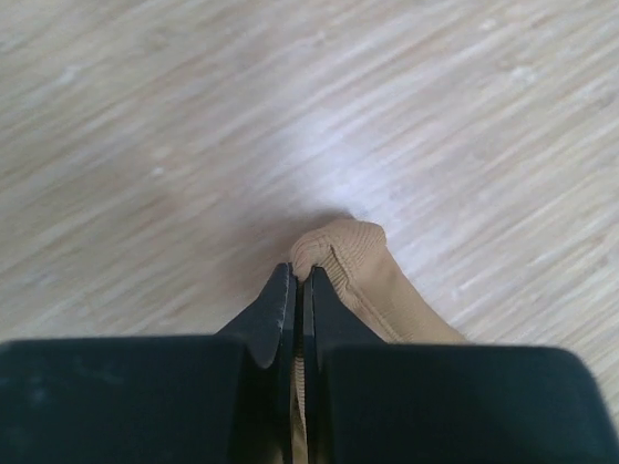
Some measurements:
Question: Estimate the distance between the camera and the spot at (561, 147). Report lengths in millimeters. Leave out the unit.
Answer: 195

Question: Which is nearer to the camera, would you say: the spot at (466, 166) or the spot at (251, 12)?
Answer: spot at (251, 12)

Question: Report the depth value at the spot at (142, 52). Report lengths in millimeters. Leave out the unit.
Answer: 146

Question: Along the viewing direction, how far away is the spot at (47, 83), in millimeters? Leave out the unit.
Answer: 141

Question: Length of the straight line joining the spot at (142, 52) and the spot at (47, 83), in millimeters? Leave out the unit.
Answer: 32

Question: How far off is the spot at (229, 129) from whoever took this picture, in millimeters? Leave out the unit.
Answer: 158

